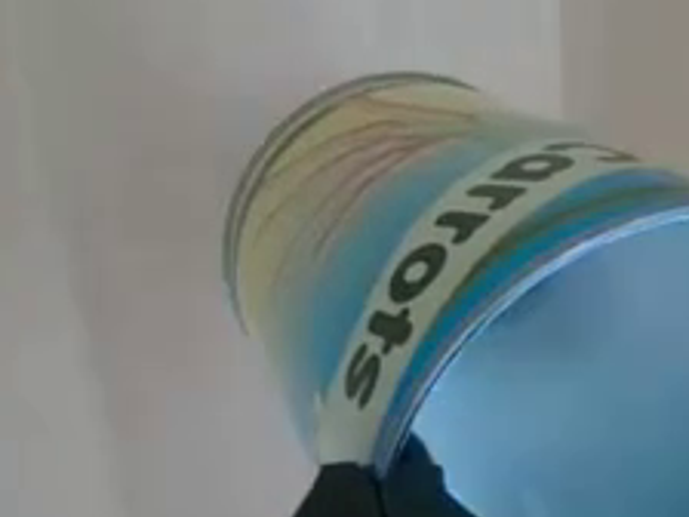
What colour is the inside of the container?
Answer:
The inside of the container is light blue.
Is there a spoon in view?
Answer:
No, there is no spoon in view.
Can you tell how far the yellow-labelled can at [573, 389] is from the camera? Use cm.
Answer:
Estimated at 13.5cm.
What's the camera's distance to the spot at [622, 189]? Use cm.
Answer:
The depth is 11.5cm.
is the spot at [324, 244] further away than 17cm from cam
Write 1 for yes and 0 for no.
Answer:
0
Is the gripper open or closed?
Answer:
The gripper is closed on the rim of the container, with its wall pinched between the black fingers.
